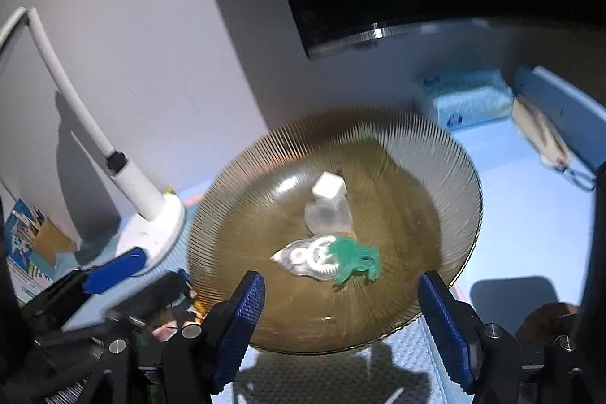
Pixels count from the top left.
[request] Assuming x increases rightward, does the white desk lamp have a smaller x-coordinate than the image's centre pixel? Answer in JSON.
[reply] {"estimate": "yes"}
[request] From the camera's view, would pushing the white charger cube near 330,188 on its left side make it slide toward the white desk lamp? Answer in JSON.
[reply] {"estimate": "no"}
